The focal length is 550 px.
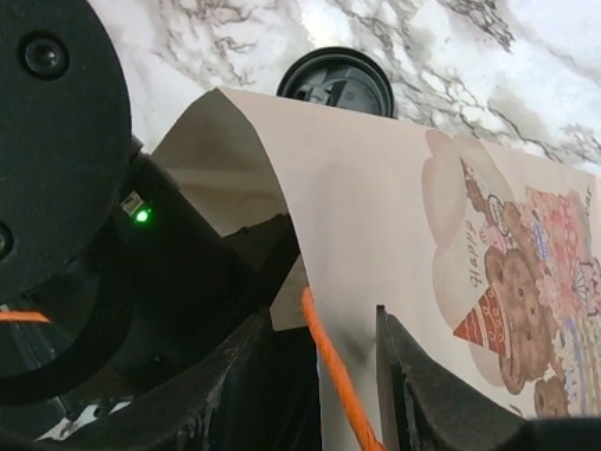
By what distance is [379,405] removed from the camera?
148 mm

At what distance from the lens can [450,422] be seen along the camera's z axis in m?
0.073

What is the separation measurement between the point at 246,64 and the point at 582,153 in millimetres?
278

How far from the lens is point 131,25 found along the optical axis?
501 millimetres

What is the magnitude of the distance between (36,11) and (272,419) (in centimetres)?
11.2

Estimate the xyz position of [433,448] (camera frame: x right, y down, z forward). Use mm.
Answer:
(17, 28, 66)

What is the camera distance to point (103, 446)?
6.7cm

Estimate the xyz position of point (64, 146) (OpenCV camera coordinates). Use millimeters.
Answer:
(-35, -12, 84)

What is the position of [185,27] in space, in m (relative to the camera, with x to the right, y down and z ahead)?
(-0.098, -0.171, 0.487)

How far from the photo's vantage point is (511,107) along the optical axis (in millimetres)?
409

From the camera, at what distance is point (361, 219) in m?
0.179

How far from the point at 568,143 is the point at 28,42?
1.301 ft

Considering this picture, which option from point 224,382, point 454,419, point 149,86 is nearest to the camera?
point 454,419

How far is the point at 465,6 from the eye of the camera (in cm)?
42.5

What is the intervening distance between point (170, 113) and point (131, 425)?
17.12 inches

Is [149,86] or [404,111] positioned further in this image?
[149,86]

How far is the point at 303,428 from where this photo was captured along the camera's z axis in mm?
146

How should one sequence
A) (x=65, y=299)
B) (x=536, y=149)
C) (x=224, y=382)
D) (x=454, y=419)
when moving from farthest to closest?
1. (x=536, y=149)
2. (x=65, y=299)
3. (x=224, y=382)
4. (x=454, y=419)

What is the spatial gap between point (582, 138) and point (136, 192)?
35.1 cm

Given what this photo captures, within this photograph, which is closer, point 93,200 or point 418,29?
point 93,200

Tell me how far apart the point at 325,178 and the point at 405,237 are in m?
0.040

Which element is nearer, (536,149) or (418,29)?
(536,149)

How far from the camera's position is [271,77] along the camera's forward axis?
0.462 metres
